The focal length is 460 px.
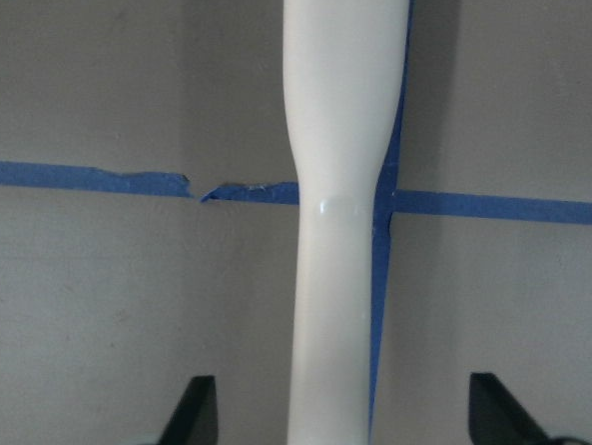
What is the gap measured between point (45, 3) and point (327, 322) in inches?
6.56

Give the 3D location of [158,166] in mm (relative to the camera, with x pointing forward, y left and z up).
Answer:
(195, 58, 23)

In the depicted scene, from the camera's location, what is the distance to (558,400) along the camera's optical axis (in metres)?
0.21

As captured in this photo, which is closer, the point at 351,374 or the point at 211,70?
the point at 351,374

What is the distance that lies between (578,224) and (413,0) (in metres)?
0.12

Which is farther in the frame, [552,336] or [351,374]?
[552,336]

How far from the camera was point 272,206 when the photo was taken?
0.20 meters

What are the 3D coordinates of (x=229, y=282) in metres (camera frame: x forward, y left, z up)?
(0.203, 0.029, -0.026)

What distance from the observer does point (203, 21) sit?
0.19 metres

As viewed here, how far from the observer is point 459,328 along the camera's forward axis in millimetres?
209

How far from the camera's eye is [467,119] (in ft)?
0.64

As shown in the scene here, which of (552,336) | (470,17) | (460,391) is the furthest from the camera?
(552,336)

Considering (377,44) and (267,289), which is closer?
(377,44)

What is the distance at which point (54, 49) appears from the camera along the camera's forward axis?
0.19m

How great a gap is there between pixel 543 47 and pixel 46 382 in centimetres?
25.9

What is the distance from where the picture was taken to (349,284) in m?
0.14

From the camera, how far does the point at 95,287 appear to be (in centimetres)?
20.2

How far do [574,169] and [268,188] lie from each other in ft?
0.44

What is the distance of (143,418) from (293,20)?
7.07 inches

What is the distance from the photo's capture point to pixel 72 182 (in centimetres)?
19.6

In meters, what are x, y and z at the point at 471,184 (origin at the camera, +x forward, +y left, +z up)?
(0.199, -0.076, 0.016)

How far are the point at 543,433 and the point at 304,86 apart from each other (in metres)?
0.11

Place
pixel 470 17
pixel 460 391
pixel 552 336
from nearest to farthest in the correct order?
pixel 460 391, pixel 470 17, pixel 552 336
